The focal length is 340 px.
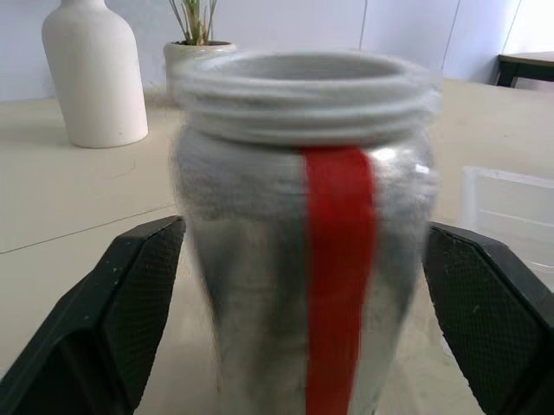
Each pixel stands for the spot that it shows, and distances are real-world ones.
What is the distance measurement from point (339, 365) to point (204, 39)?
1.796 ft

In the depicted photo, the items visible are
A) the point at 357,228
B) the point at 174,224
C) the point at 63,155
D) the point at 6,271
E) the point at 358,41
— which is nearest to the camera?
the point at 357,228

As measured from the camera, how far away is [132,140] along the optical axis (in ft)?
1.175

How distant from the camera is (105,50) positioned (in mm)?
318

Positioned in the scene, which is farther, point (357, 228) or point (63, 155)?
point (63, 155)

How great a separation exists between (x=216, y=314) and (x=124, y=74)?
1.089 ft

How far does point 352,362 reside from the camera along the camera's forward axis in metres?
0.074

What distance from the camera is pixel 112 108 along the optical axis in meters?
0.337

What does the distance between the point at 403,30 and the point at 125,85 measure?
0.749 m

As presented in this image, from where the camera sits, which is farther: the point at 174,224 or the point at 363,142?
the point at 174,224

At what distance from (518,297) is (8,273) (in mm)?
225

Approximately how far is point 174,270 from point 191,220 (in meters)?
0.026

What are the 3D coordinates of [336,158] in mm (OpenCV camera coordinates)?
(10, -8, 58)

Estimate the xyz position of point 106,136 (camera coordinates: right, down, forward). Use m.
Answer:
(-0.174, -0.074, 0.346)

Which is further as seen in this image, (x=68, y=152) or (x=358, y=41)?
(x=358, y=41)

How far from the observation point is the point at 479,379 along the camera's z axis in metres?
0.068

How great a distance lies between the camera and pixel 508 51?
42.57 inches

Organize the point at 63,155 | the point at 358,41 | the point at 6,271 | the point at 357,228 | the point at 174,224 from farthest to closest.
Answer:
the point at 358,41, the point at 63,155, the point at 6,271, the point at 174,224, the point at 357,228

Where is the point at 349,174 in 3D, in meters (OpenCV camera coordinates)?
(0.012, -0.006, 0.058)

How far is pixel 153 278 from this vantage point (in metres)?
0.075

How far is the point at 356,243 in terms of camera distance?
0.060 metres

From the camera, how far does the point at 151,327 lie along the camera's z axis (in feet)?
0.240

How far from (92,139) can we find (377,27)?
71.4 cm
